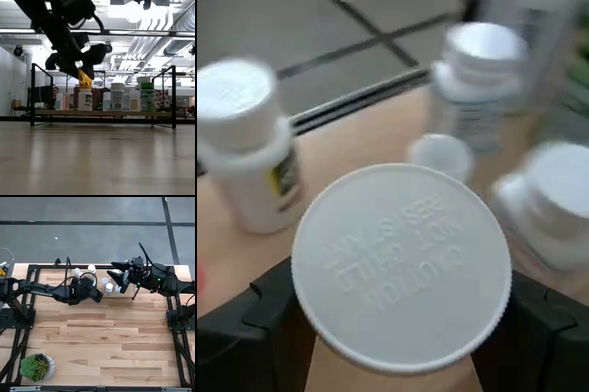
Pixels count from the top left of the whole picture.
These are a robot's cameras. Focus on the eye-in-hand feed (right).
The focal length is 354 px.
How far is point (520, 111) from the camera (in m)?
0.263
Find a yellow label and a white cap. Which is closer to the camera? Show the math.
Yellow label: pixel (281, 179), depth: about 19.5 cm
White cap: pixel (337, 328), depth: about 6.5 cm
Compare the depths: 6.5 < 19.5
Closer: white cap
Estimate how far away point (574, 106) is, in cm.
21.6
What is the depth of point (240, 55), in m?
1.892
